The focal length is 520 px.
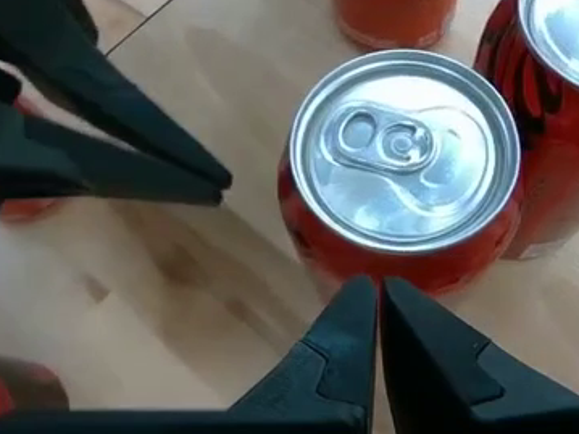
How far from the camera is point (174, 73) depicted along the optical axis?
291 mm

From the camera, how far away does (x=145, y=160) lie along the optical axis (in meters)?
0.14

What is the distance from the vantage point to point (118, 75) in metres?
0.14

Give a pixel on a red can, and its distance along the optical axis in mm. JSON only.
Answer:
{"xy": [407, 154], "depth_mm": 121}

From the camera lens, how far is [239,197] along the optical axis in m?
0.26

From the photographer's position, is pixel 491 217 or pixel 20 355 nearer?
pixel 491 217

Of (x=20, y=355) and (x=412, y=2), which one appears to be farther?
(x=20, y=355)

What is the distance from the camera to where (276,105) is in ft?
0.90

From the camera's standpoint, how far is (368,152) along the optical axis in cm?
12.2

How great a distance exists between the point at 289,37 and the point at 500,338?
18.9 cm

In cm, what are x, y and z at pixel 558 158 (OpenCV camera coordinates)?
(7.4, -1.6, 13.8)

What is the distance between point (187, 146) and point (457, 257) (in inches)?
3.03

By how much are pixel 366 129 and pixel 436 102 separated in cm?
1.9

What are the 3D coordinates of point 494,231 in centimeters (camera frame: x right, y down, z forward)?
(4.8, 0.3, 11.8)

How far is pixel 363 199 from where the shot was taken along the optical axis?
0.393 ft

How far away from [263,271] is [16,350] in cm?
13.8

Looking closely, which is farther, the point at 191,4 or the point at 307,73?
the point at 191,4

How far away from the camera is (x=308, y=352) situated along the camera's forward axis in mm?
72
